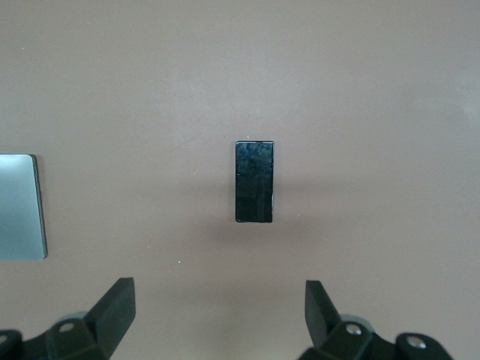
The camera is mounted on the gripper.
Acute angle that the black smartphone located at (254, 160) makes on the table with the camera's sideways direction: 90°
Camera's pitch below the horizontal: 82°
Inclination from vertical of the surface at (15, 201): 89°
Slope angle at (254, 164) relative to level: 0°
